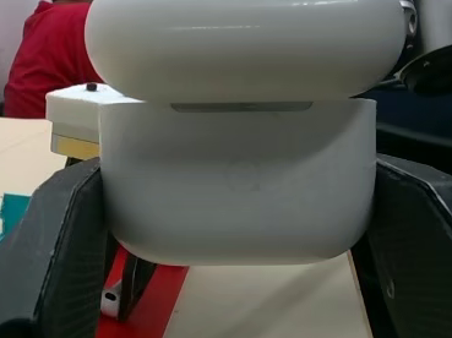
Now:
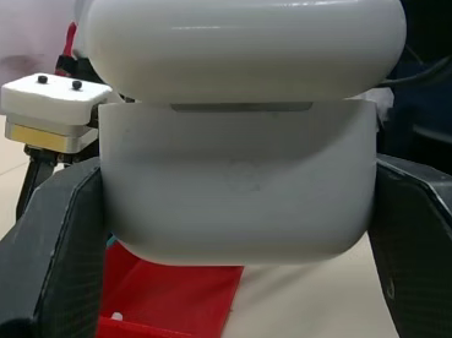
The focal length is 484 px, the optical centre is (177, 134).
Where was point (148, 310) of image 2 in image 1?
hidden
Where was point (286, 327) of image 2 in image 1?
[230, 328]
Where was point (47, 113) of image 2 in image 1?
moved
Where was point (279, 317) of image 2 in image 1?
[225, 318]
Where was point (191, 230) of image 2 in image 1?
moved
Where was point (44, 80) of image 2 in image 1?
moved
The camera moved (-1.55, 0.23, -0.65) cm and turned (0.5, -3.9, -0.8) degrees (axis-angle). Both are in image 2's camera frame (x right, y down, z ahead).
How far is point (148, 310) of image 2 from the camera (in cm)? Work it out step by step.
Match in image 1: hidden, so can't triangulate
Depth by eye ≈ 28.7 cm
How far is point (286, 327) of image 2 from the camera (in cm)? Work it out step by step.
Match in image 1: (230, 328)
Lens distortion: small
Without the rotation = (230, 328) rotated by (-0.5, 3.9, 0.8) degrees = (261, 336)
Shift in x = 261 − 286 = -25 px
Pixels from centre = 261 − 177 = 84 px
Depth = (focal length × move right − pixels from centre × move ahead) ÷ shift = (484 × (-1.55) − 84 × (-0.65)) ÷ (-25) = (-750.2 − (-54.6)) ÷ (-25) = -695.6 ÷ (-25) = 27.8 cm
